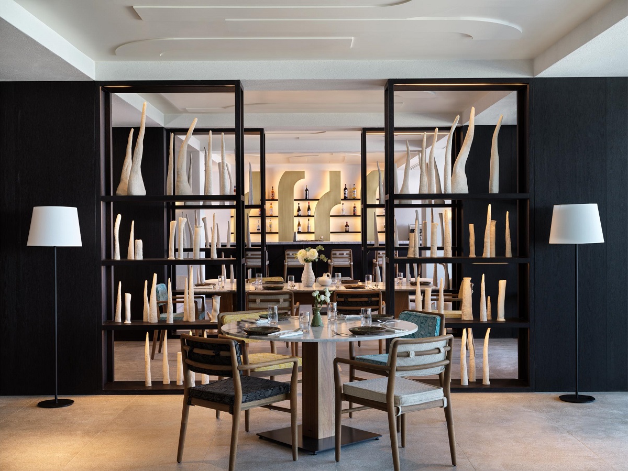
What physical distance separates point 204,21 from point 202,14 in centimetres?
13

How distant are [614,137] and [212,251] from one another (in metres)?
4.14

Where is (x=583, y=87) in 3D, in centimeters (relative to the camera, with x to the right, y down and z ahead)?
(254, -140, 560)

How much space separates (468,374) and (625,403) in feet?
4.68

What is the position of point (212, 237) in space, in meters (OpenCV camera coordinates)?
(-1.09, 0.02, 6.42)

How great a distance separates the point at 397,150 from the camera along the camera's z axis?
499 inches

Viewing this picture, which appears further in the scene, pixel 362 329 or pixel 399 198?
pixel 399 198

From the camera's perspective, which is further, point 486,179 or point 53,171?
point 486,179

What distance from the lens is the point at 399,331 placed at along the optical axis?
389 cm

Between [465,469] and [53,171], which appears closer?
[465,469]

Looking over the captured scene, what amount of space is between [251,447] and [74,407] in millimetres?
1934

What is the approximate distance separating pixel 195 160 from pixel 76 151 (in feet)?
19.0

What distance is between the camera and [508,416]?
15.7ft

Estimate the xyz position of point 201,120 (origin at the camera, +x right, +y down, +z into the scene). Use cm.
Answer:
(-162, -165, 851)

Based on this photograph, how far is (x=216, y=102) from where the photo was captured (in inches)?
310

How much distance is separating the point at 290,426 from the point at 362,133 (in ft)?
16.6

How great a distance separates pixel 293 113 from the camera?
8.63 metres

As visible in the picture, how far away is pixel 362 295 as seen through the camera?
6391 mm

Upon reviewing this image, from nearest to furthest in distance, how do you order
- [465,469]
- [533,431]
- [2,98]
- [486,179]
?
[465,469], [533,431], [2,98], [486,179]

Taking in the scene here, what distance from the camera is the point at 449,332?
8938 millimetres

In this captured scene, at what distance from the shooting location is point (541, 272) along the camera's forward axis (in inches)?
221

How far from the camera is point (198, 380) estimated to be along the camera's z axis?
5.89m

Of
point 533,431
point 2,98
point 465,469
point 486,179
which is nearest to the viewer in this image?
point 465,469
